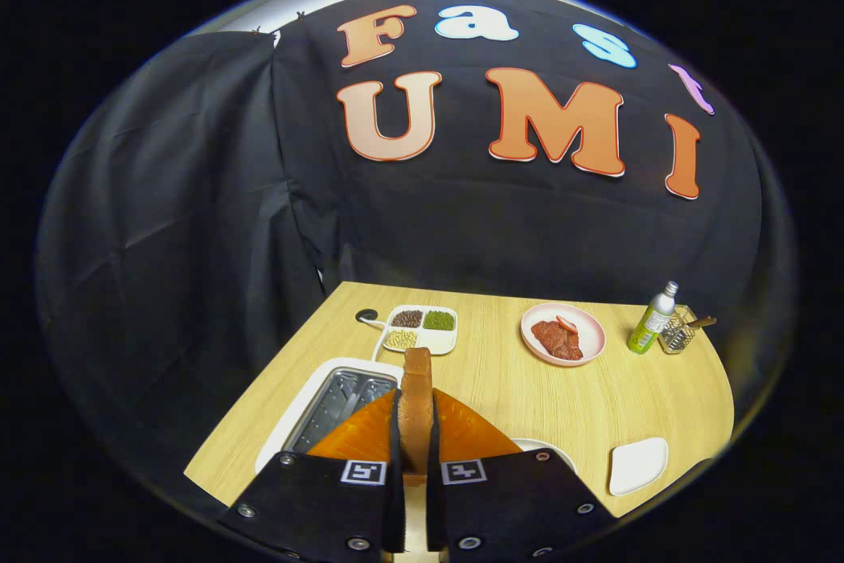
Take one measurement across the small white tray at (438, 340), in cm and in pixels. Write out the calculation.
Actual span ≈ 15.3 cm
Edges: (386, 326), (457, 332)
Span in pixels = √((457 - 386)² + (332 - 326)²) = 71 px
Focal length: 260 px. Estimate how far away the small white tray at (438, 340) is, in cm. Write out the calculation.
Distance from the camera = focal length · actual span / span in pixels = 260 · 15.3 / 71 = 56.0 cm
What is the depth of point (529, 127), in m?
0.48
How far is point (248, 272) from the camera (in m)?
0.75
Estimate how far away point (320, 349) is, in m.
0.52
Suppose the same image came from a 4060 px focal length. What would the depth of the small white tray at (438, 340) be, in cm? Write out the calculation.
Distance from the camera = focal length · actual span / span in pixels = 4060 · 15.3 / 71 = 874.9 cm
